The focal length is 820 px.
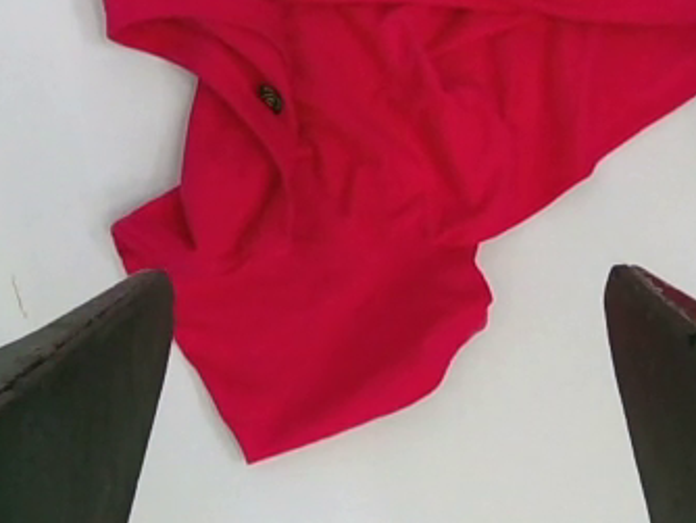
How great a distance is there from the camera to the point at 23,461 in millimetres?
94

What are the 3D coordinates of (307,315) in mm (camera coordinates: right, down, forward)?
(-23, 30, 470)

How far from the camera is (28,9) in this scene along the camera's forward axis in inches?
18.99

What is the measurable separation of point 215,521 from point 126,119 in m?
0.236

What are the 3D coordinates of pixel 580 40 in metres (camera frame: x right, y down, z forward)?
(0.141, -0.134, 0.477)

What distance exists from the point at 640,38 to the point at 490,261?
0.166m

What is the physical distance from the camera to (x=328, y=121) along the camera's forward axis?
0.472 meters

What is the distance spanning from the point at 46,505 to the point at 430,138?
39.4cm

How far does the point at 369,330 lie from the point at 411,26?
18.0 centimetres

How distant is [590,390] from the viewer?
48.1cm

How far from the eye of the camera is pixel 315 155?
474mm

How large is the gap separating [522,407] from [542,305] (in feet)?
0.199

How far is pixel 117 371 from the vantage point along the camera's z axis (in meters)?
0.123

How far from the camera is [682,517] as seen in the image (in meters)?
0.112

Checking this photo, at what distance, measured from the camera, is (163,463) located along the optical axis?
0.475 meters

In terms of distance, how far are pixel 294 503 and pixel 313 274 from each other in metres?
0.130

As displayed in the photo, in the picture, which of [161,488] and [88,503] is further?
[161,488]

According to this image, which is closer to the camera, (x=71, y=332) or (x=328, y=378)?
(x=71, y=332)

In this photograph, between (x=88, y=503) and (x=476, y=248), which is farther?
(x=476, y=248)

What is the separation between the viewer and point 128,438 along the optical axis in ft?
0.421

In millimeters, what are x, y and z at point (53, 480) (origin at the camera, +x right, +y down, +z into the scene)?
(-35, 26, 102)
